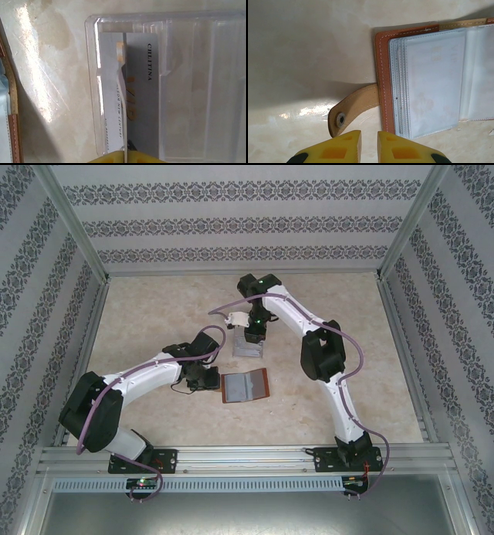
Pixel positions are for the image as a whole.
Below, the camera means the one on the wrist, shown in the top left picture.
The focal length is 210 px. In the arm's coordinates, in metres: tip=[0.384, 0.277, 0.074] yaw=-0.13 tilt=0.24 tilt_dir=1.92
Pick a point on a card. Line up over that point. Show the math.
Card: at (141, 95)
Going straight down, the gripper lands at: (131, 133)
Error right in the picture ≈ 0.005 m
Error up in the picture ≈ 0.024 m
Picture right, in the arm's axes = (cos(yaw), sin(yaw)) = (cos(-0.13), sin(-0.13)) = (0.992, -0.130)
Picture up, in the arm's axes = (-sin(yaw), cos(yaw)) = (0.130, 0.992)
Move = error right × picture right + error up × picture up = 0.005 × (0.992, -0.130) + 0.024 × (0.130, 0.992) = (0.008, 0.023) m
Target = tip + move = (0.384, 0.277) + (0.008, 0.023) = (0.392, 0.300) m
Distance to move = √(0.008² + 0.023²) = 0.024 m
Already lined up (within 0.02 m)? 0.024 ≥ 0.02, so no
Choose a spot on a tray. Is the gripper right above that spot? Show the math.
Tray: at (222, 84)
Going straight down, the gripper lands at: (131, 133)
Error right in the picture ≈ 0.058 m
Error up in the picture ≈ 0.022 m
Picture right, in the arm's axes = (cos(yaw), sin(yaw)) = (cos(-0.13), sin(-0.13)) = (0.992, -0.130)
Picture up, in the arm's axes = (-sin(yaw), cos(yaw)) = (0.130, 0.992)
Move = error right × picture right + error up × picture up = 0.058 × (0.992, -0.130) + 0.022 × (0.130, 0.992) = (0.060, 0.014) m
Target = tip + move = (0.384, 0.277) + (0.060, 0.014) = (0.444, 0.291) m
Distance to move = √(0.060² + 0.014²) = 0.062 m
Lined up (within 0.02 m)? 0.062 ≥ 0.02, so no
